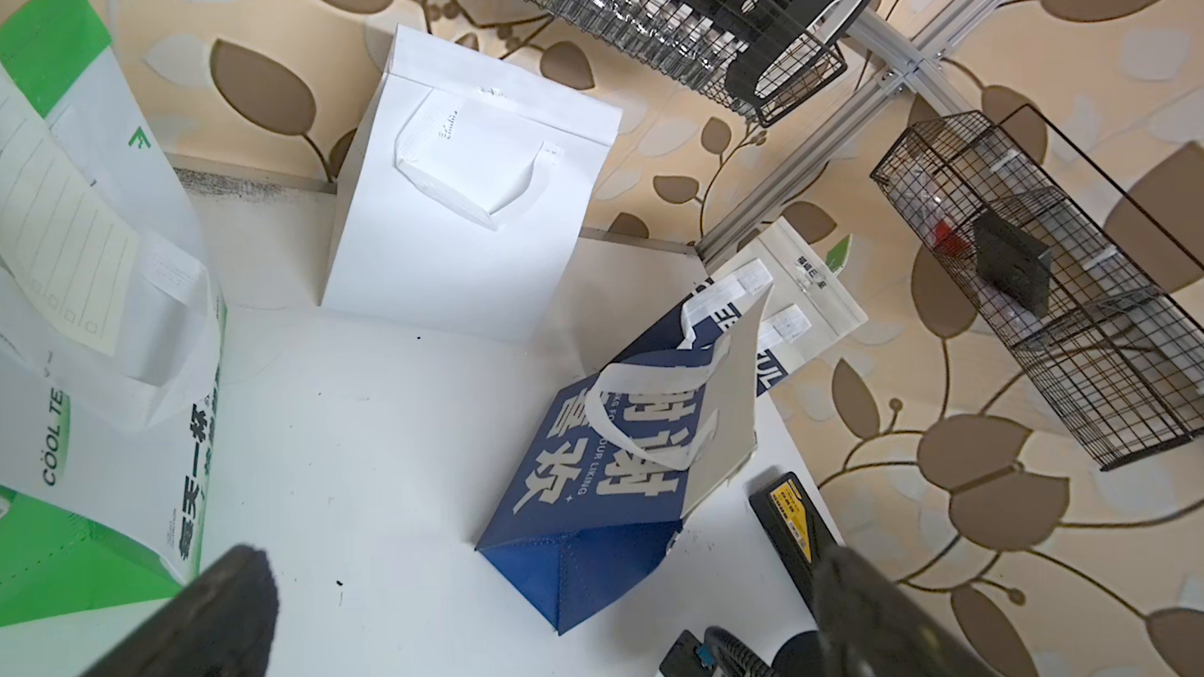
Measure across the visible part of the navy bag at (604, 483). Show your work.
Real span ≈ 30.0 cm
Endpoints: (516, 588), (757, 304)
Span in the image = √((757 - 516)² + (588 - 304)²) = 372 px
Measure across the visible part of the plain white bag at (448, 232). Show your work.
Real span ≈ 25.5 cm
Endpoints: (414, 324), (512, 65)
Span in the image = √((512 - 414)² + (324 - 65)²) = 277 px
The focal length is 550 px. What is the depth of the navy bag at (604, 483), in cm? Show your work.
Depth = focal length × real span / span in the image = 550 × 30.0 / 372 = 44.4 cm
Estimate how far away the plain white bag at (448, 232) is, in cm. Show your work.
Depth = focal length × real span / span in the image = 550 × 25.5 / 277 = 50.6 cm
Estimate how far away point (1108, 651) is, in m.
0.589
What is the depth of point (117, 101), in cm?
28.1
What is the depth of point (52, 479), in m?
0.223
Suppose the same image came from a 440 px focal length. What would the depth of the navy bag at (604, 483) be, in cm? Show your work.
Depth = focal length × real span / span in the image = 440 × 30.0 / 372 = 35.5 cm
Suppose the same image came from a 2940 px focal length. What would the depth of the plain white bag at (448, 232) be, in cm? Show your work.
Depth = focal length × real span / span in the image = 2940 × 25.5 / 277 = 270.6 cm
